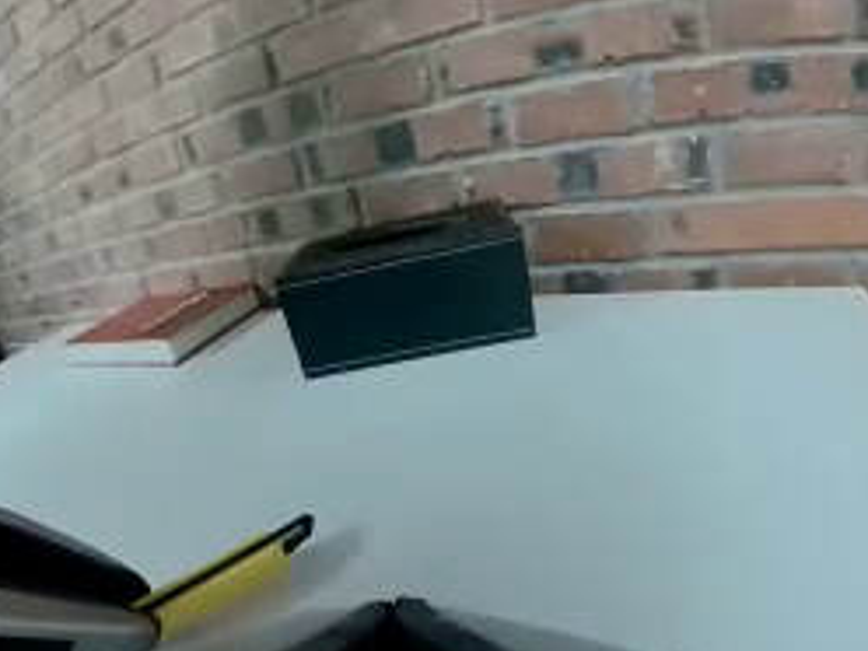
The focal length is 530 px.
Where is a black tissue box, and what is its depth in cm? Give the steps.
Pixel: (421, 285)
Edge pixels: (286, 311), (526, 266)
Size in the image = √((526 − 286)² + (311 − 266)²) = 244 px
Actual size ≈ 19.4 cm
Distance from the camera = focal length × actual size / size in the image = 530 × 19.4 / 244 = 42.1 cm
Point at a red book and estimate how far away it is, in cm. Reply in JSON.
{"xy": [159, 330], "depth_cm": 59.1}
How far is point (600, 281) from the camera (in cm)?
49.2
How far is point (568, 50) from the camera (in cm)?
41.0
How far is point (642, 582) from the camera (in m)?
0.20
